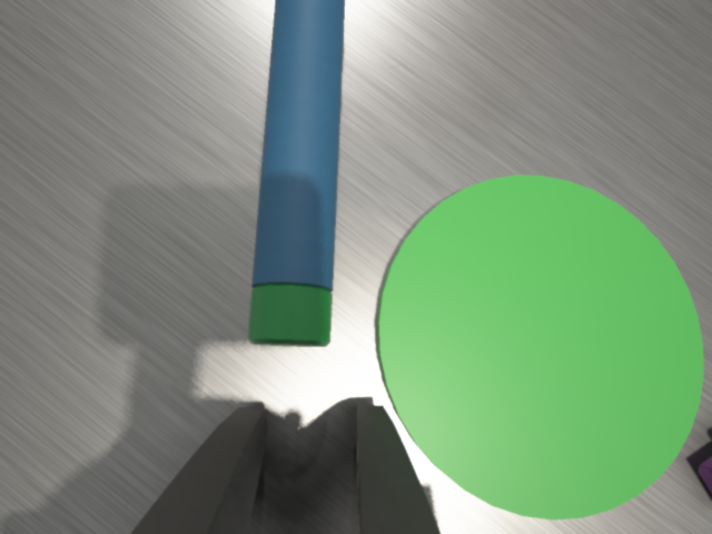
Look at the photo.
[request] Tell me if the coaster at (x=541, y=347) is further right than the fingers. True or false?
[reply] true
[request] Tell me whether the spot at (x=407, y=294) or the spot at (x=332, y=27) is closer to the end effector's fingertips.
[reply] the spot at (x=407, y=294)
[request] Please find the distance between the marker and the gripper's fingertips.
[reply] 55 millimetres
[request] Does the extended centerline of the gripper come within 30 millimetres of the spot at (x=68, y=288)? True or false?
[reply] false
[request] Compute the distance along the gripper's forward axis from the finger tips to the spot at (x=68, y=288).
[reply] 12 millimetres
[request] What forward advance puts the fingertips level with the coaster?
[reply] 12 millimetres
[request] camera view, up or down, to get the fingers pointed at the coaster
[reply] up
